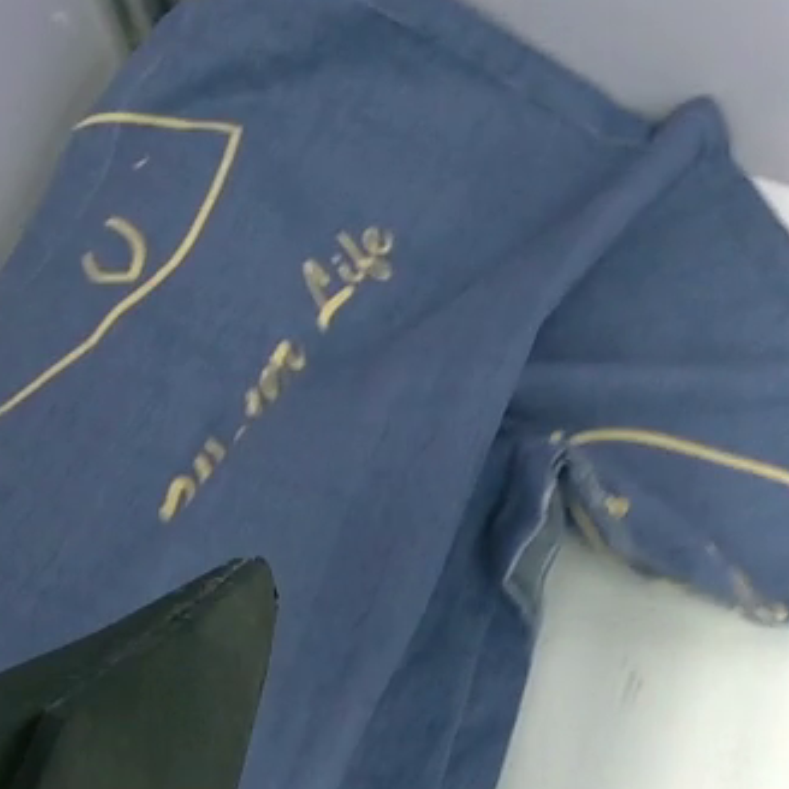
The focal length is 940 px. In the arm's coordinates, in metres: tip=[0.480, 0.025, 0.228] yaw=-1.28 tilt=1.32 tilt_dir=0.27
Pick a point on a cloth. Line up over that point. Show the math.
Cloth: pixel (359, 304)
Going straight down, the gripper lands at: (484, 765)
Error right in the image: about -0.060 m
Error up in the image: about 0.184 m
Image right, in the arm's axes = (cos(yaw), sin(yaw)) = (cos(-1.28), sin(-1.28)) = (0.287, -0.958)
Image up, in the arm's axes = (-sin(yaw), cos(yaw)) = (0.958, 0.287)
Move = error right * image right + error up * image up = -0.060 * (0.287, -0.958) + 0.184 * (0.958, 0.287) = (0.159, 0.110) m
Target = tip + move = (0.480, 0.025) + (0.159, 0.110) = (0.639, 0.135) m
Distance to move = sqrt(0.159^2 + 0.110^2) = 0.193 m
Already lined up (within 0.02 m)? 0.193 >= 0.02, so no
